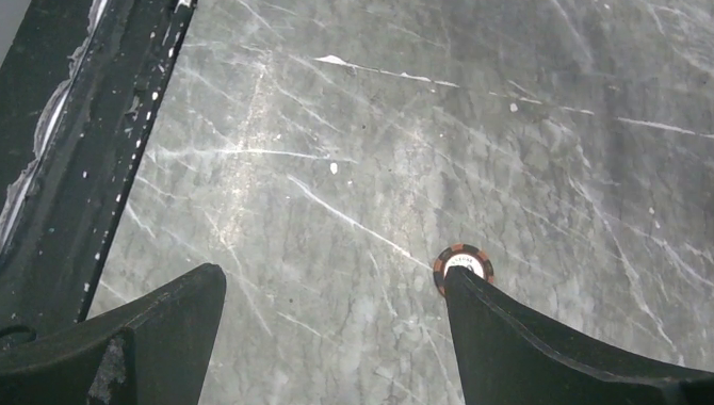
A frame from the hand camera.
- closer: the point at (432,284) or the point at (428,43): The point at (432,284).
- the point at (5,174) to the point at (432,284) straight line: 30 centimeters.
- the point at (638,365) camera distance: 7 centimeters.
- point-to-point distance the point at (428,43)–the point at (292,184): 16 centimeters.
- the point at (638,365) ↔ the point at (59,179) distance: 35 centimeters.
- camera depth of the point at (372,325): 29 centimeters.
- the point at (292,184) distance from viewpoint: 32 centimeters.
